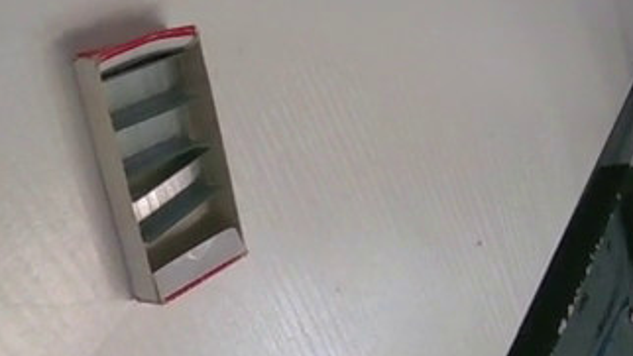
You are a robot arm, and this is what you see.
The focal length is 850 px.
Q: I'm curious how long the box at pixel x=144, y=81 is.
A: 0.068m.
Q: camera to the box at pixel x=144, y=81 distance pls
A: I'd estimate 0.226m.
